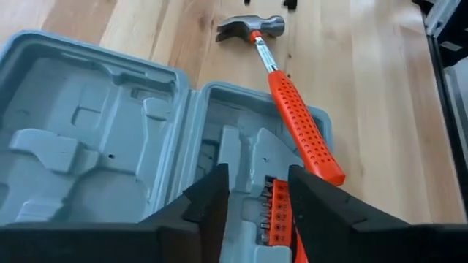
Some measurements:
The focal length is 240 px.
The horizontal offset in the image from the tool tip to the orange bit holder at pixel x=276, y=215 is 20 mm to the right.
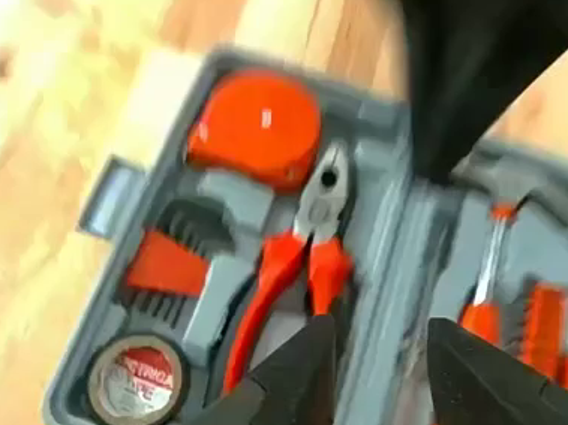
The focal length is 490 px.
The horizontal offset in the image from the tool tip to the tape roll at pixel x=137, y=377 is 97 mm to the left.
